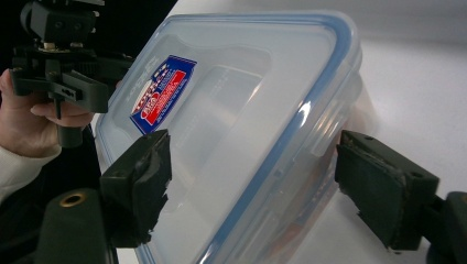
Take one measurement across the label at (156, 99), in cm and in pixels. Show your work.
Actual span ≈ 5.4 cm
Opposite edges: (139, 129), (181, 58)
Apparent span = √((181 − 139)² + (129 − 58)²) = 82 px
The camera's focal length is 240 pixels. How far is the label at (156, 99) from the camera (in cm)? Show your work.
Distance = focal length × actual span ÷ apparent span = 240 × 5.4 ÷ 82 = 15.8 cm
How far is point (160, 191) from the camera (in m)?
0.08
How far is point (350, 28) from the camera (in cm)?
8.5
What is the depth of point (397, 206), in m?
0.06
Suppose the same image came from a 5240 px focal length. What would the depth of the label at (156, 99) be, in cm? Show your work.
Distance = focal length × actual span ÷ apparent span = 5240 × 5.4 ÷ 82 = 345.1 cm
